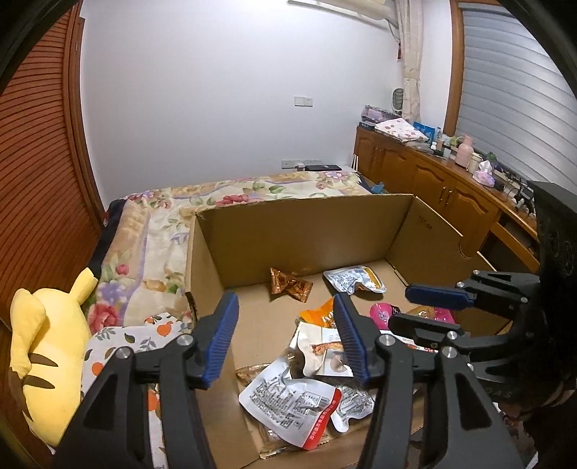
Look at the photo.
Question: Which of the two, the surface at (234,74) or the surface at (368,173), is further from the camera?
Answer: The surface at (368,173)

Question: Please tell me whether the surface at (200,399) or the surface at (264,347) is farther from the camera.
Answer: The surface at (264,347)

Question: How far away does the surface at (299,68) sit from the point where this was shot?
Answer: 1.4 m

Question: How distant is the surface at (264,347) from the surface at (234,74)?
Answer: 1.8 m

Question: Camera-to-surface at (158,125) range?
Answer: 1.4 m

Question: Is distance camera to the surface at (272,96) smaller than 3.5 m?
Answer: Yes

